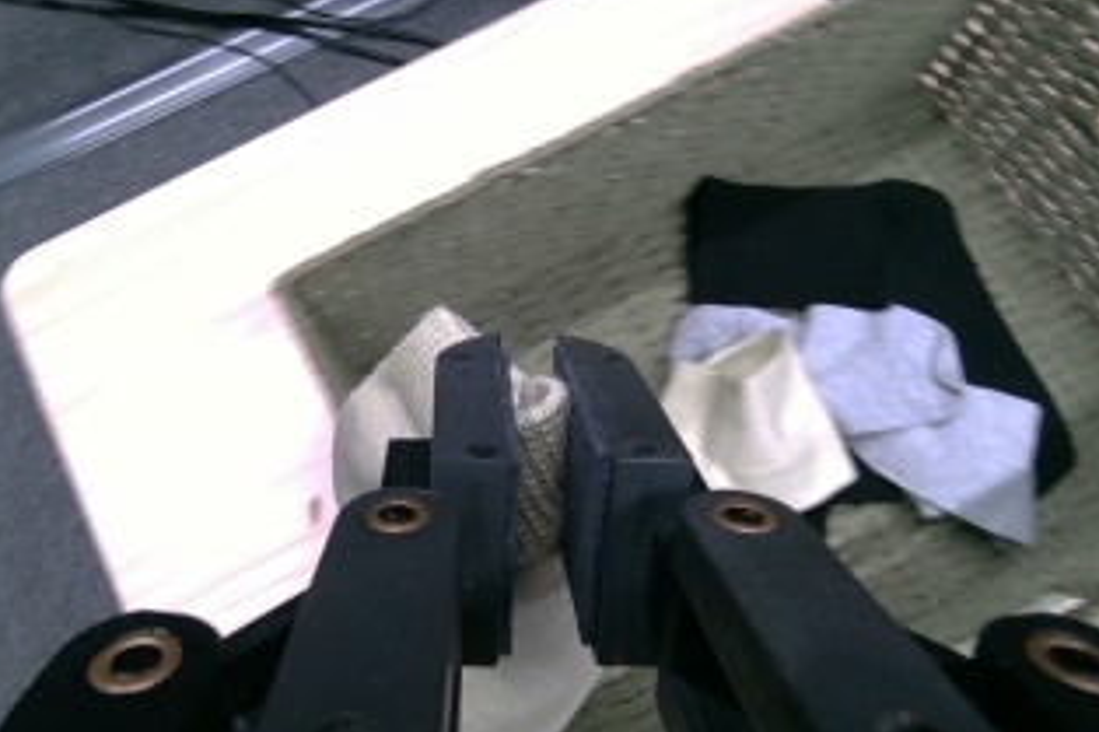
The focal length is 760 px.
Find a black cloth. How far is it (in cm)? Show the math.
Location: (792, 246)
Endpoints: (700, 184), (1026, 362)
Apparent span = sqrt((1026 - 700)^2 + (362 - 184)^2) = 371 px
True span ≈ 19.3 cm
Distance from the camera = focal length * true span / apparent span = 760 * 19.3 / 371 = 39.5 cm
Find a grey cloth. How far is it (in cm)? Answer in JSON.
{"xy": [943, 432], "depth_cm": 36.7}
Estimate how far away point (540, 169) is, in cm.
32.7
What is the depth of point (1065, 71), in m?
0.362
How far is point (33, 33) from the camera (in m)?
1.292
